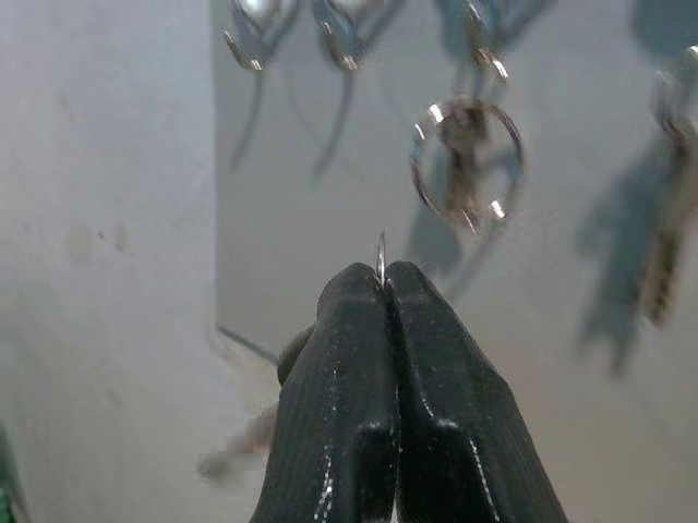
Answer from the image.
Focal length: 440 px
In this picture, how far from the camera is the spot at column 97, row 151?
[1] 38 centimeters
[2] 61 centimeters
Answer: [1] 38 centimeters
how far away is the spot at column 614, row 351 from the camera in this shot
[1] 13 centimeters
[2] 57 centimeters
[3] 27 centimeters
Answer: [1] 13 centimeters
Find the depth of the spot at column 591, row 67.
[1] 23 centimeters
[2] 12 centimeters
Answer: [2] 12 centimeters
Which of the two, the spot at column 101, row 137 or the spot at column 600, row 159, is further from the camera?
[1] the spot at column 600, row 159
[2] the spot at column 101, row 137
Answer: [2] the spot at column 101, row 137
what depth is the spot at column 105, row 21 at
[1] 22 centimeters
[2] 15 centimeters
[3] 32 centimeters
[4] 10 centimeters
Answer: [3] 32 centimeters
